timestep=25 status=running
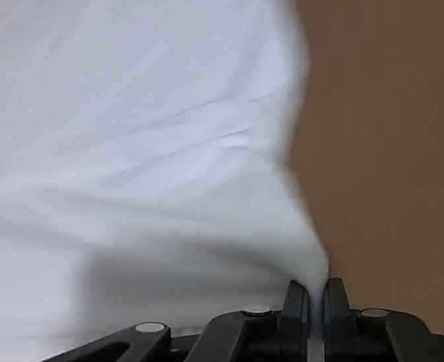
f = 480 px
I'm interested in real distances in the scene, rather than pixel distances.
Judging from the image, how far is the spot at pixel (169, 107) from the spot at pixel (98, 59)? ~8.5 cm
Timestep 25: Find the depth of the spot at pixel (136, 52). ~32.6 cm
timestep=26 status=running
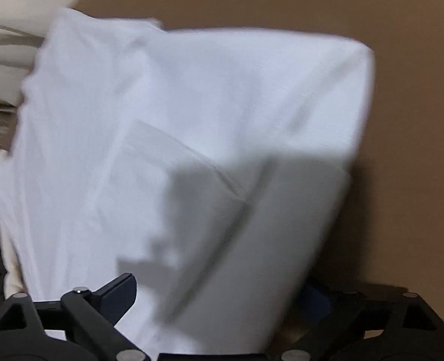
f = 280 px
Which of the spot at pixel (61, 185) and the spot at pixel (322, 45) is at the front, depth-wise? The spot at pixel (322, 45)
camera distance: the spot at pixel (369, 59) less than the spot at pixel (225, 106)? Yes
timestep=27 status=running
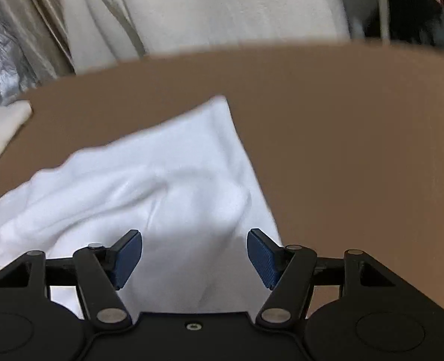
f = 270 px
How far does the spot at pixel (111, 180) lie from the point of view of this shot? ~24.7 cm
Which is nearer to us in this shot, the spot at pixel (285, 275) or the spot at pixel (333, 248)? The spot at pixel (285, 275)
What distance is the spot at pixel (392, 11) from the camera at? ~49.5 cm
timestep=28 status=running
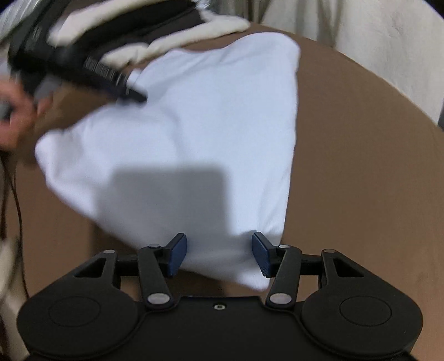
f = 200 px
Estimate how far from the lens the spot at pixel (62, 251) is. ~16.0 cm
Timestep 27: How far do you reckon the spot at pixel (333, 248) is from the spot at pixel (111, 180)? ~19.7 cm
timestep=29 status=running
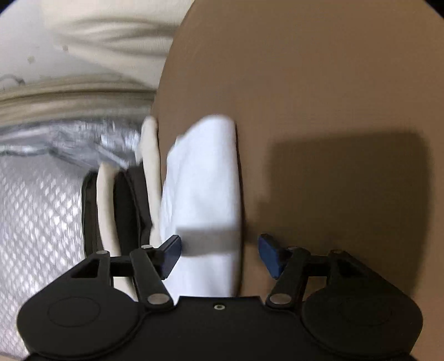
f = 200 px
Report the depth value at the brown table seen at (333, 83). ~9.4 cm
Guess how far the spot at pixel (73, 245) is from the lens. ~86.5 cm
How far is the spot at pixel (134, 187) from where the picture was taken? ~48.4 cm
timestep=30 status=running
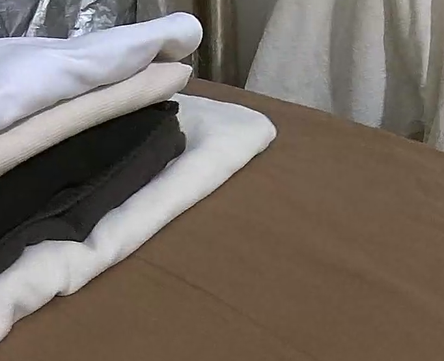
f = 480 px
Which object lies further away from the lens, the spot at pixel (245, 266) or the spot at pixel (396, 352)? The spot at pixel (245, 266)
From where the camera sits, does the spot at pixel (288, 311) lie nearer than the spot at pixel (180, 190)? Yes
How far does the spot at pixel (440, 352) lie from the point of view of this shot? ~27.6 cm
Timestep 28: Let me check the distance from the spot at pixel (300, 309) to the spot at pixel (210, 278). ~11.2 cm
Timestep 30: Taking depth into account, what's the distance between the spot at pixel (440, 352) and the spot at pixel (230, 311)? ~14.1 cm
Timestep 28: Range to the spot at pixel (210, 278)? ~15.4 cm
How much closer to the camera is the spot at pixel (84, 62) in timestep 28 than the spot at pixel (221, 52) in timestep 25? 15.8 cm
